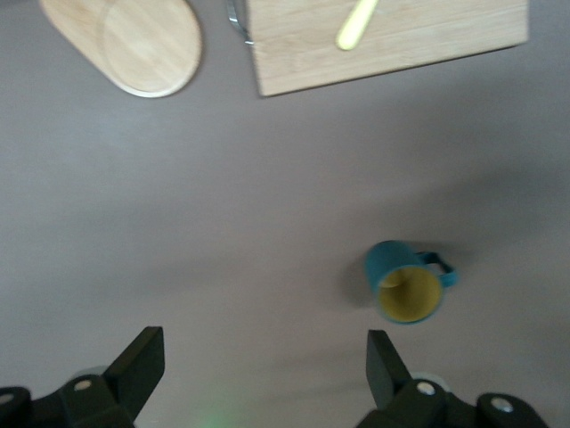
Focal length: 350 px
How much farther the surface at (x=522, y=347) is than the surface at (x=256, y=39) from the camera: 11.6 centimetres.
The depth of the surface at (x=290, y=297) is 52.8 centimetres.
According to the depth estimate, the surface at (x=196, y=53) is 43.7 centimetres from the camera.
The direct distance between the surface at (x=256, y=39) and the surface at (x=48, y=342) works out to 57.0 centimetres.
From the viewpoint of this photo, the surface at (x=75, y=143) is 47.9 centimetres away.
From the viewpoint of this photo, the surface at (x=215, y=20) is 43.4 centimetres away.
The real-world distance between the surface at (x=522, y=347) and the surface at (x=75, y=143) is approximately 73.8 centimetres.
